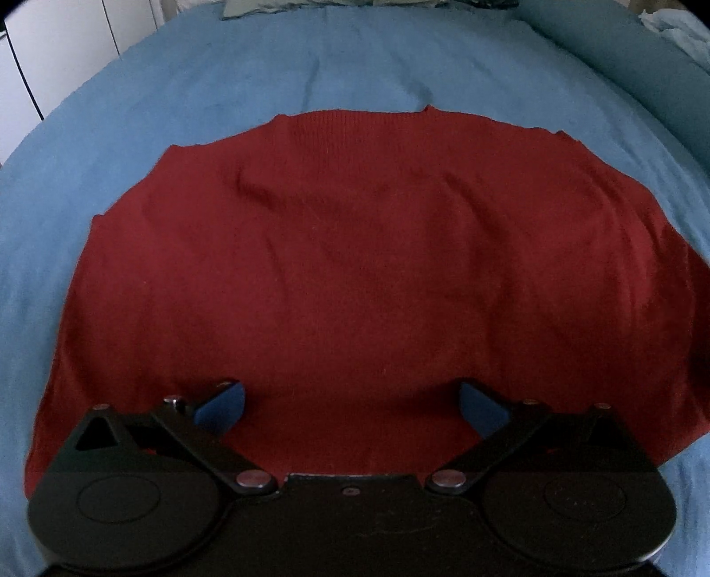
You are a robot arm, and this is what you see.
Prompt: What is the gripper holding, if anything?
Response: Nothing seems to be gripped between its fingers.

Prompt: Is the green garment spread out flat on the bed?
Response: There is a garment spread out on the bed, but it is dark red, not green.

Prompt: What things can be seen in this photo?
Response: A dark red garment, a blue bed cover, a rolled or padded blue-green edge at the right, some pale fabric at the far end, white panels at the upper left, and a black gripper with blue finger pads.

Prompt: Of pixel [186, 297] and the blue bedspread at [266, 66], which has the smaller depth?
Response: Pixel [186, 297].

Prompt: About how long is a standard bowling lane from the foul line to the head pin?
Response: It is 60 feet, or about 18.3 metres.

